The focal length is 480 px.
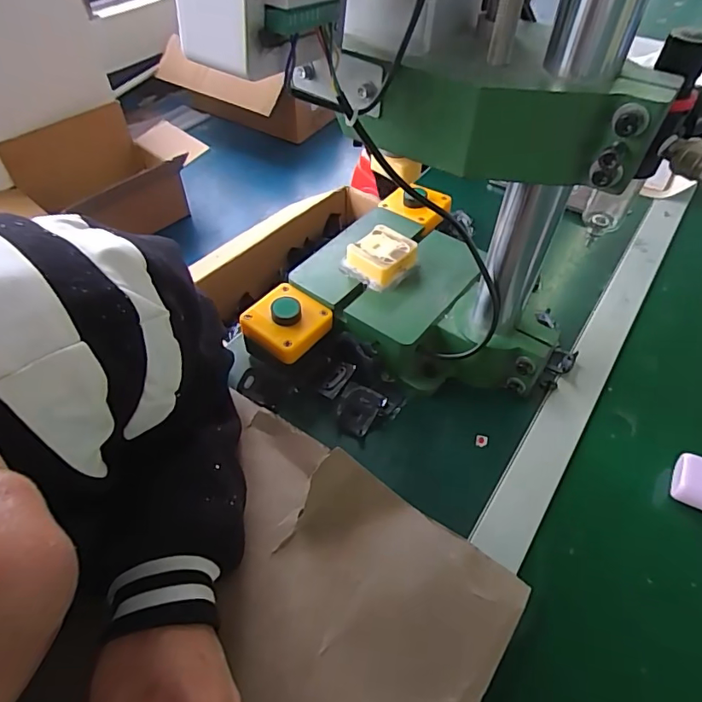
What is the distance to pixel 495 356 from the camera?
0.44m

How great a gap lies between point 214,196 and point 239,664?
78.53 inches

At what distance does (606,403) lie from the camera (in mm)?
472

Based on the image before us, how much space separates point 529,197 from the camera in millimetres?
340

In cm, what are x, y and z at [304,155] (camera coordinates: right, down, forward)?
(-21.0, -87.3, 214.9)

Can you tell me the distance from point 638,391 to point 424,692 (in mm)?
346

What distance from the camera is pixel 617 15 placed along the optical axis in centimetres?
25.6

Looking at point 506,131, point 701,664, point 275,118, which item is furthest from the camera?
point 275,118

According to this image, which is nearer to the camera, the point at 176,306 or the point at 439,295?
the point at 176,306

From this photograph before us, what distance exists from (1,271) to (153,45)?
228.3 cm

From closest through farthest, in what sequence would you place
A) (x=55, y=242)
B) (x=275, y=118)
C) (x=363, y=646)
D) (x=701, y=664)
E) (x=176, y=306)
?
(x=55, y=242) < (x=176, y=306) < (x=363, y=646) < (x=701, y=664) < (x=275, y=118)

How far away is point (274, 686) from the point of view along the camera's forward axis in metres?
0.32

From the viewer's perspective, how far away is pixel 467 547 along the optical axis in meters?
0.36

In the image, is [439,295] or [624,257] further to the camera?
[624,257]

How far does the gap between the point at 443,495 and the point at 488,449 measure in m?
0.06

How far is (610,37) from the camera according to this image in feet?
0.86

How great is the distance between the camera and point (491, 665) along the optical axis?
31.8 cm

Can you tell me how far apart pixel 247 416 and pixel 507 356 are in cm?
24.5

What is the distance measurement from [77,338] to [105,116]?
6.972 feet

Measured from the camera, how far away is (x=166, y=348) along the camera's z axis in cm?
24.3

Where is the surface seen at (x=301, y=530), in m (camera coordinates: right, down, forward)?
(-0.038, 0.139, 0.373)

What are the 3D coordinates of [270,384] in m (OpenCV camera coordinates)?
(-0.079, 0.033, 0.472)

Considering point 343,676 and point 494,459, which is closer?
point 343,676
